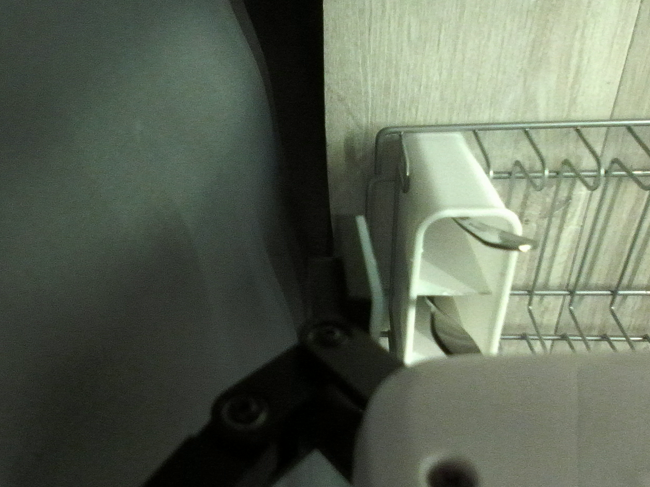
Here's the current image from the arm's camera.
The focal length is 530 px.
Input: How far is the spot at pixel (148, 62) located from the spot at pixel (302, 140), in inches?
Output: 6.0 inches
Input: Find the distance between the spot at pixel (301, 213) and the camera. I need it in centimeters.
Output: 34.9 centimeters
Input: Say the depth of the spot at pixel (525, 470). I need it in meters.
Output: 0.067 meters
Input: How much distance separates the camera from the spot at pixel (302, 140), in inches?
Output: 12.8 inches
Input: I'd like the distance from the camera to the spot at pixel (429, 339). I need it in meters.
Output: 0.279 meters
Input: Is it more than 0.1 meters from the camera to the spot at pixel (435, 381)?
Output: No
